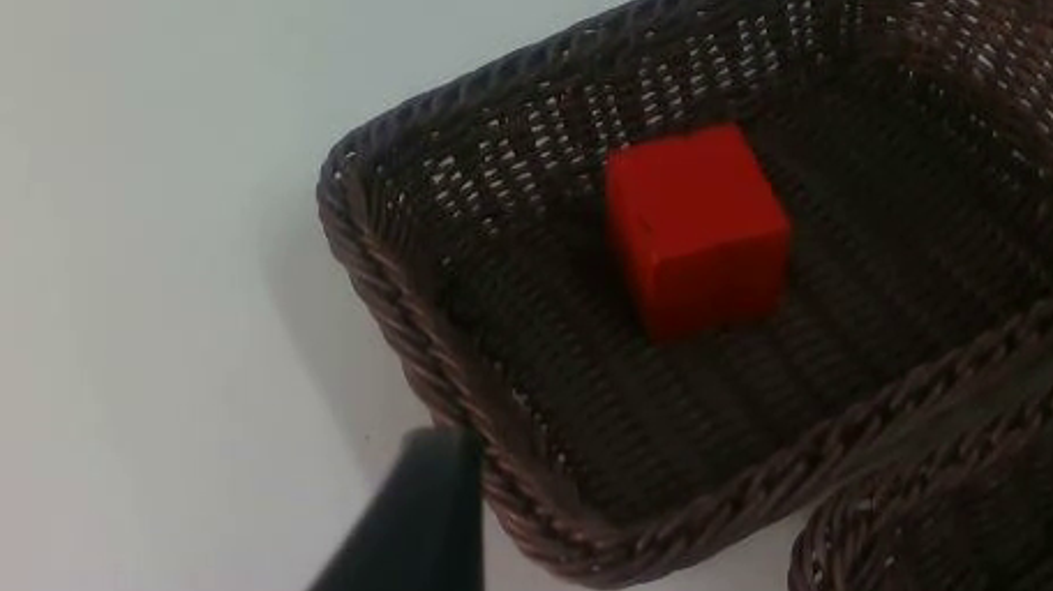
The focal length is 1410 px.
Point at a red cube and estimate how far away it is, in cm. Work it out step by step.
Position in the image: (700, 225)
Endpoints: (677, 137), (722, 323)
Span in pixels = sqrt((722 - 677)^2 + (323 - 137)^2) = 191 px
Physical span ≈ 6.8 cm
Distance from the camera = focal length * physical span / span in pixels = 1410 * 6.8 / 191 = 50.2 cm
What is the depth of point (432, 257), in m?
0.524
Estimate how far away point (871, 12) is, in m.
0.584
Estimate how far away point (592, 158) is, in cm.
54.8
